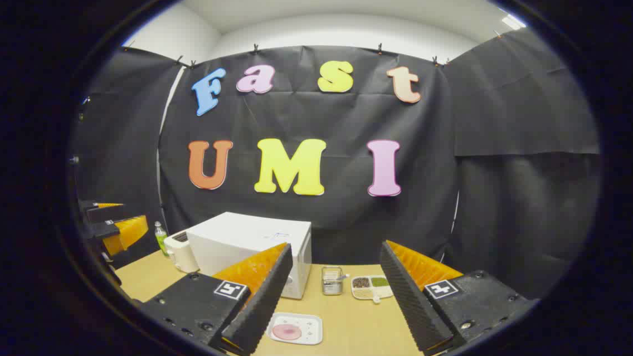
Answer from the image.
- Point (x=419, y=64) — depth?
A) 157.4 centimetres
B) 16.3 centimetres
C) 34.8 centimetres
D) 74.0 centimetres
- D
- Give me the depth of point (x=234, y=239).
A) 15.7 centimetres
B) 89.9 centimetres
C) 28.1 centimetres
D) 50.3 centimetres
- D
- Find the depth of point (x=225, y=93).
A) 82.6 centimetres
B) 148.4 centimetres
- A
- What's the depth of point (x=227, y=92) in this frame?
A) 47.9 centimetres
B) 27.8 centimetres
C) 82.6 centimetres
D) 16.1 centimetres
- C
